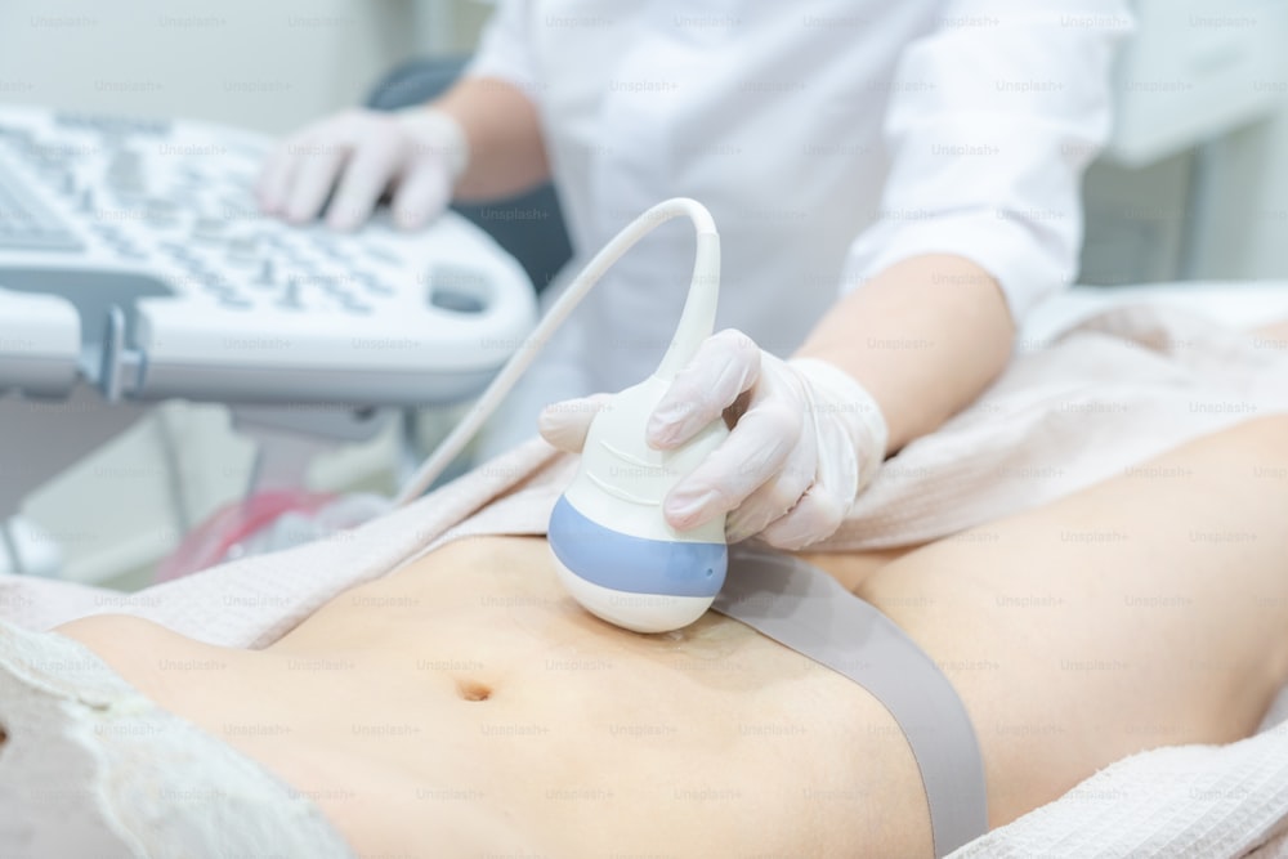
[request] Give the depth of the surface at column 937, row 596 relative to the camera. [cm] Tell me briefly.
[reply] Looks like 88.2 cm.
[request] Of the white latex glove at column 764, row 443 and the surface at column 446, row 380, which is a longer way from the camera? Tell me briefly.
[reply] Looks like the surface at column 446, row 380.
[request] Estimate how far from the lens the surface at column 913, row 307 is. [cm] Answer in a sentence.
[reply] Its depth is about 101.3 cm.
[request] I need to know: is the surface at column 599, row 426 over 170 cm from the camera?
[reply] No
[request] How far is the surface at column 937, row 596 located from the white latex glove at column 764, row 443 (cm)? Tell me briefly.
[reply] About 16.8 cm.
